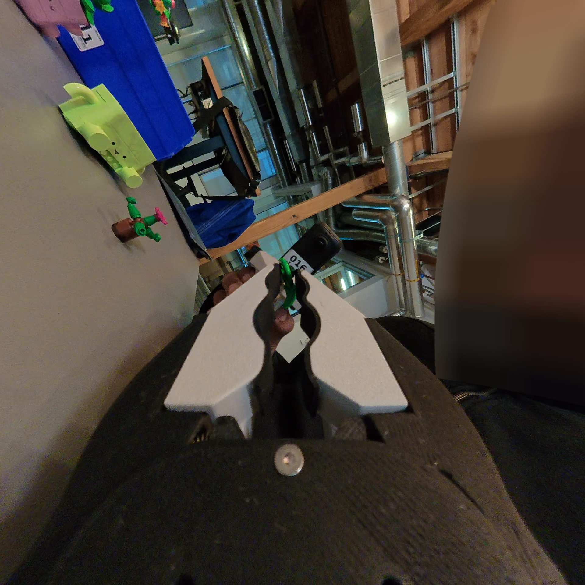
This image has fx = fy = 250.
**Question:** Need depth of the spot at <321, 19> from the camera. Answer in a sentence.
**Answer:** The camera sees the spot at <321, 19> at a depth of 322.5 cm.

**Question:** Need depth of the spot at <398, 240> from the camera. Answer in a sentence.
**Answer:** The camera sees the spot at <398, 240> at a depth of 294.0 cm.

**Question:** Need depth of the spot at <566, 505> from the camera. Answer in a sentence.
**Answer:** The camera sees the spot at <566, 505> at a depth of 17.1 cm.

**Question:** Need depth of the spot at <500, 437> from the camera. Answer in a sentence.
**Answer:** The camera sees the spot at <500, 437> at a depth of 21.7 cm.

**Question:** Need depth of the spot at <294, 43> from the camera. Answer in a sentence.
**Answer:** The camera sees the spot at <294, 43> at a depth of 382.9 cm.

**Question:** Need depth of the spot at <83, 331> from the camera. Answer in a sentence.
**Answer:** The camera sees the spot at <83, 331> at a depth of 11.3 cm.

